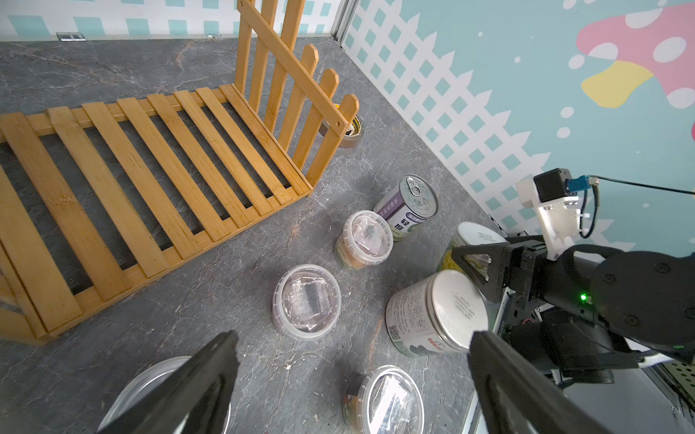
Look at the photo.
[INFO] planar TCP move to the tin can near column 147, row 376: left by 14.5 cm and down by 8.8 cm
